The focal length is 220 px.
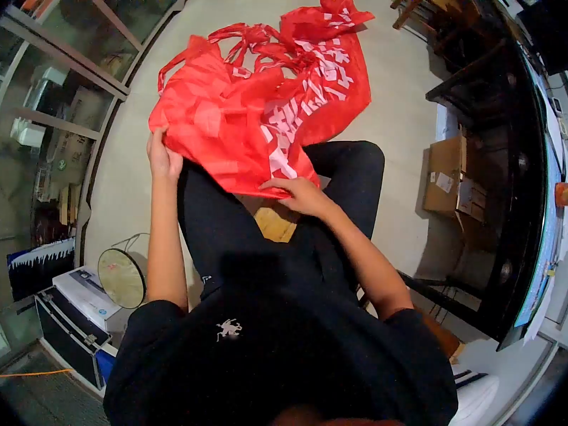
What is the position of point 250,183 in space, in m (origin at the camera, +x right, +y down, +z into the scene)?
(-0.075, -0.067, 0.485)

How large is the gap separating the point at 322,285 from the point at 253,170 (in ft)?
0.949

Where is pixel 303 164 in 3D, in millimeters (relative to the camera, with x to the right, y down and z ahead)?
(47, -116, 518)

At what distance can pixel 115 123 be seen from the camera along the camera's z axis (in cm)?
86.1

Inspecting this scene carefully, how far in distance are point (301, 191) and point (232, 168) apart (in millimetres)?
151

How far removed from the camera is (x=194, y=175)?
0.484 meters

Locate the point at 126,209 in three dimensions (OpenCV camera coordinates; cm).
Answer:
(-73.9, -0.9, 83.1)

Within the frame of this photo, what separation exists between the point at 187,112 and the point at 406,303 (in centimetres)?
52.9

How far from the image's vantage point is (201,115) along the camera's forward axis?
0.368 m

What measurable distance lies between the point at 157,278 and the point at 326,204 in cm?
35.3

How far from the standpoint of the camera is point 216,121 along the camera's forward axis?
374 mm

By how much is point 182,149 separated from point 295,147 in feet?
0.874

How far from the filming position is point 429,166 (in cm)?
103.4

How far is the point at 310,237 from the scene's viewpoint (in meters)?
0.484

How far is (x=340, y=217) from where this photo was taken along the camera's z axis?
1.424ft

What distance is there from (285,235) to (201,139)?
0.329 metres

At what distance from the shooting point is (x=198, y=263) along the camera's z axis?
47.4cm

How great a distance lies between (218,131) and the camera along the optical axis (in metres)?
0.380
